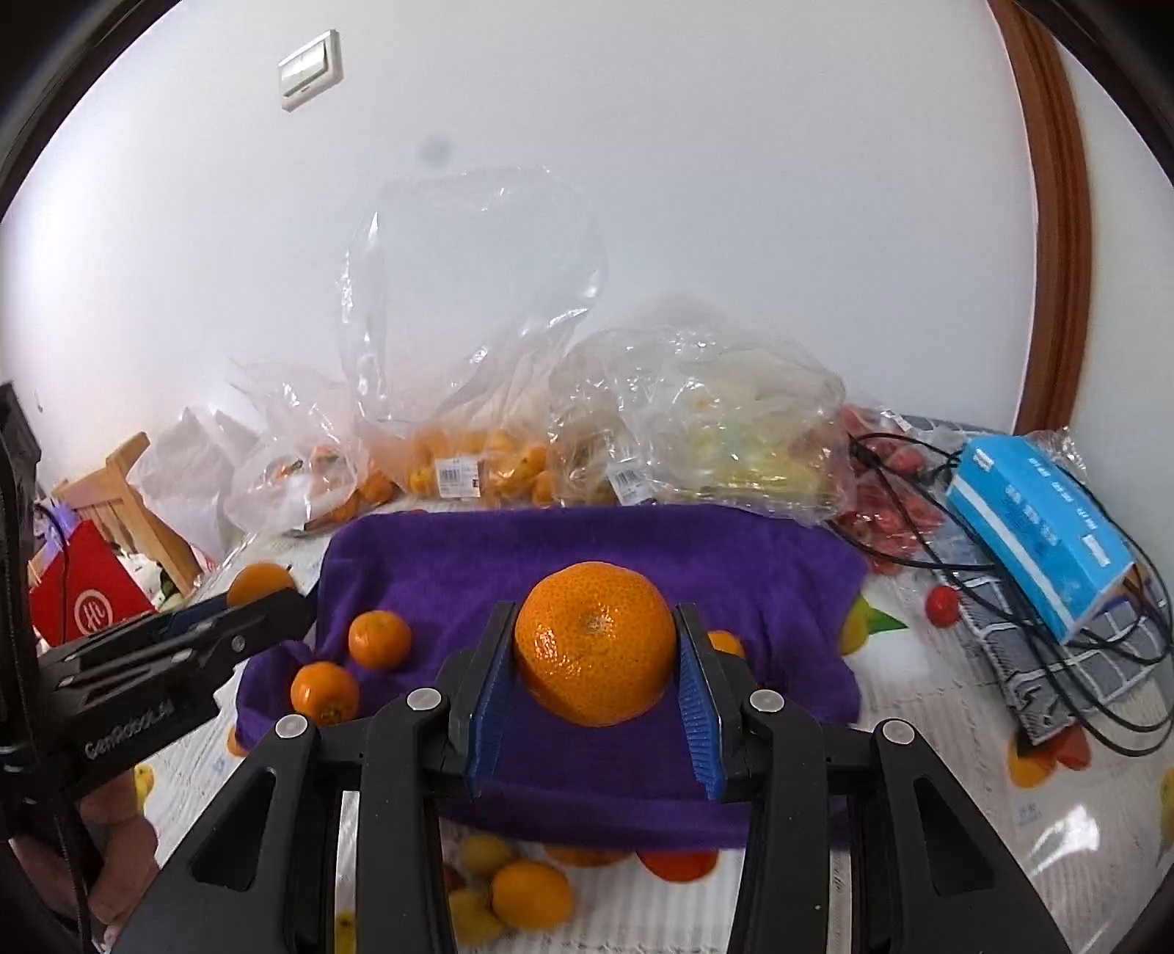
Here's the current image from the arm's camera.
<question>To reach the orange located at x=593, y=630, which way would the small red fruit located at x=943, y=607 need to slide across the image, right or left?</question>
<answer>left</answer>
<question>Is the orange located at x=593, y=630 wider than 8cm across? True or false?</question>
<answer>false</answer>
<question>Suppose the small red fruit located at x=943, y=607 doesn't move. Would the orange located at x=593, y=630 have to travel farther from the camera or closer to the camera to reach it?</question>
<answer>farther</answer>
